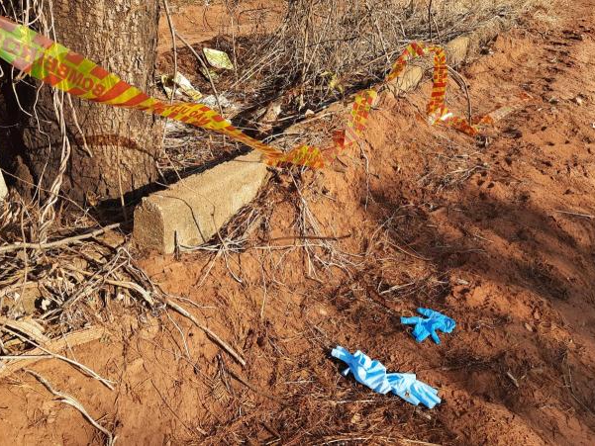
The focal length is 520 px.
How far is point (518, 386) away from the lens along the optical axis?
9.10 feet

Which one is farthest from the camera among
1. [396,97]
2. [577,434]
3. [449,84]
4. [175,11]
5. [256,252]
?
[175,11]

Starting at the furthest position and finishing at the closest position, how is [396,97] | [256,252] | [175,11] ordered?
[175,11] > [396,97] > [256,252]

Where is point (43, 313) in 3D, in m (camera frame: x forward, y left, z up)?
(2.53, 1.24, -0.44)

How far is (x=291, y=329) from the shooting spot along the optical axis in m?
2.98

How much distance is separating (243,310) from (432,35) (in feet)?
17.1

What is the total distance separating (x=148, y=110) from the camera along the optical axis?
9.21ft

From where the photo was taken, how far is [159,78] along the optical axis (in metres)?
5.27

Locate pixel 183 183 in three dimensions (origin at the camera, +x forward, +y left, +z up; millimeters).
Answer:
(3042, 664, 231)

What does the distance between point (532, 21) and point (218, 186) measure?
25.8ft

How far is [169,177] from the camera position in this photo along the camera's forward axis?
3.53m

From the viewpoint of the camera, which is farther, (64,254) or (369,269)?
(369,269)

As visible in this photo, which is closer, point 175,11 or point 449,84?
point 449,84

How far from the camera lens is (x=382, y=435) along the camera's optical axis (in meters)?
2.50

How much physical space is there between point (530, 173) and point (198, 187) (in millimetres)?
2963

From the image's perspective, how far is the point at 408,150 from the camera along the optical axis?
463cm

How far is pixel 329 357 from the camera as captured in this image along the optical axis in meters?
2.88

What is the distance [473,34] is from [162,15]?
550 cm

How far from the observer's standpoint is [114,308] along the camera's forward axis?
8.67 feet

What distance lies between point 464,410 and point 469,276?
100 centimetres

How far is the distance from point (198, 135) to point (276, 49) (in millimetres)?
1774

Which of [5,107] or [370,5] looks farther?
[370,5]

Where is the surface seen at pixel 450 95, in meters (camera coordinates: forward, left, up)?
(5.93, -1.73, 1.44)
